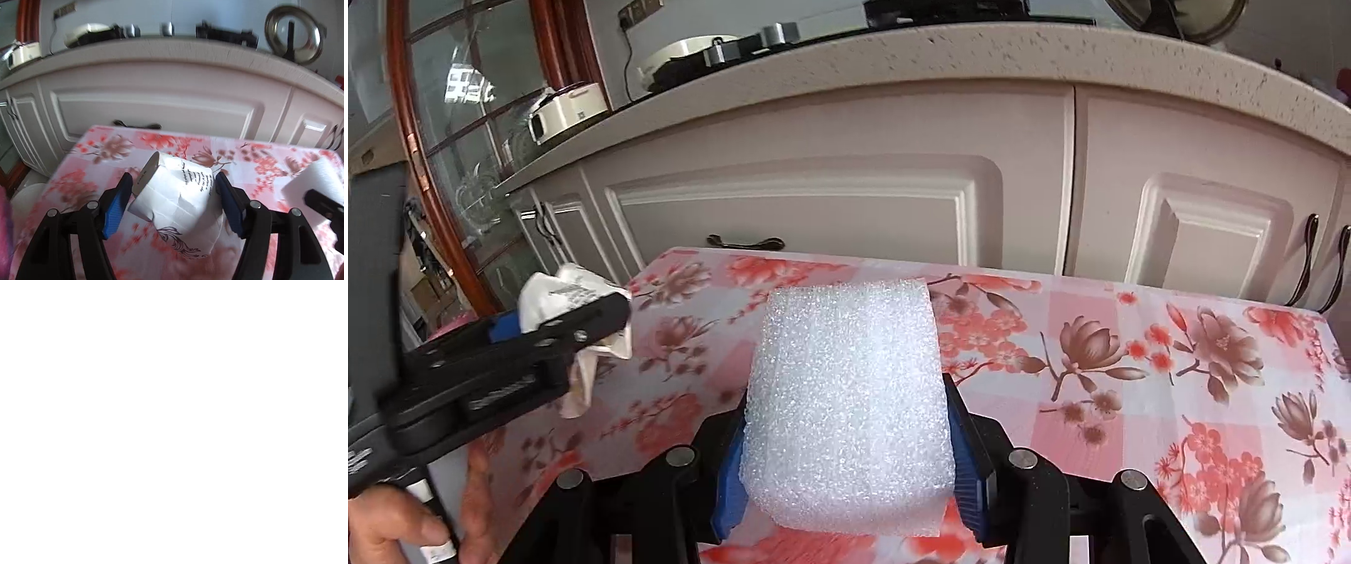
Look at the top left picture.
the depth at the crumpled white paper cup at x=175, y=196?
roughly 85 millimeters

Work out how far pixel x=279, y=53 is from the camera's viewpoint.
roughly 469 millimeters

What is the range offset of pixel x=177, y=122 behind pixel x=180, y=48?
roughly 128 millimeters

Of pixel x=283, y=226 and pixel x=242, y=69, which is a longer way from the camera?
pixel x=242, y=69

What's the camera's distance to pixel x=258, y=123?
roughly 325 millimeters

So how far away from us is pixel x=250, y=52 in this picture?
roughly 210 millimeters

